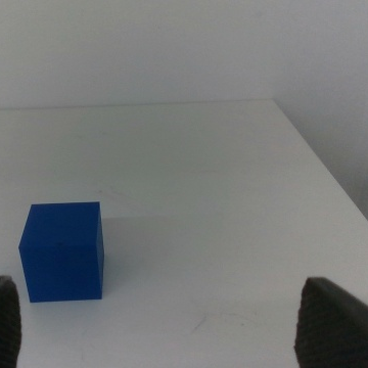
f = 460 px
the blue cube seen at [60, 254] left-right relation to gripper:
left
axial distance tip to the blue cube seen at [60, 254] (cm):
16
